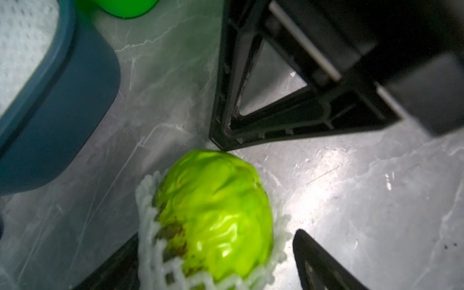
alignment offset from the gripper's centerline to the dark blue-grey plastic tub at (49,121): 11.3 cm to the left / 5.5 cm up
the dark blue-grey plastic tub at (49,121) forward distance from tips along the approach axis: 3.8 cm
